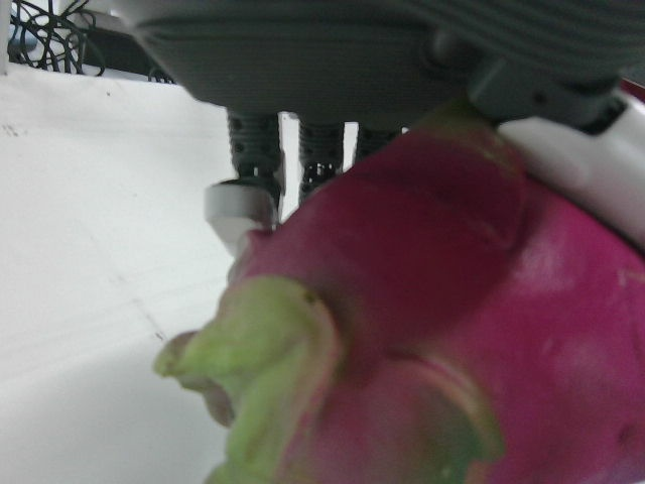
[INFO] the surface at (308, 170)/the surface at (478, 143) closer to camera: the surface at (478, 143)
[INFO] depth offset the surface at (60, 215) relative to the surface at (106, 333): 6.9 cm
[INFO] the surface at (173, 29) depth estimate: 8.0 cm
